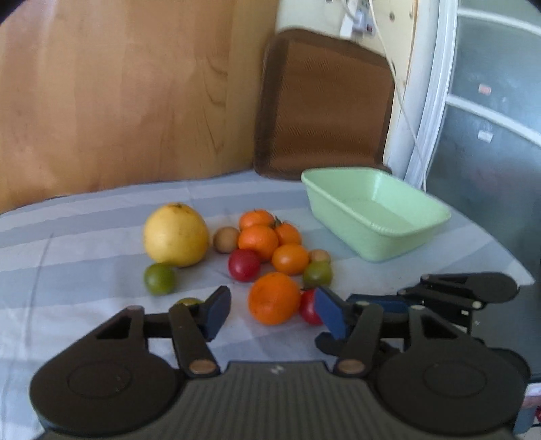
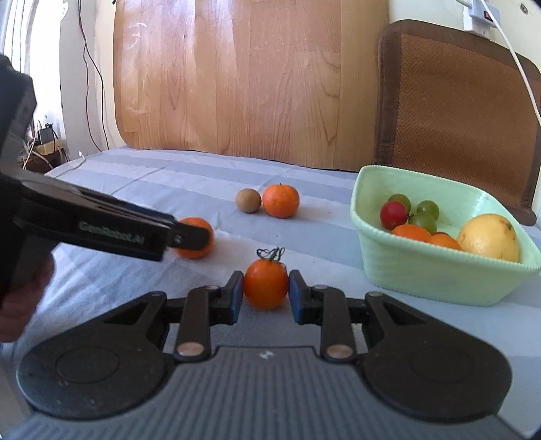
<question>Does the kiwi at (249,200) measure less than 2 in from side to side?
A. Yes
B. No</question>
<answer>A</answer>
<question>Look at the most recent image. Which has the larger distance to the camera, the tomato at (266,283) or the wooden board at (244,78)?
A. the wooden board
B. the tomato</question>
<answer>A</answer>
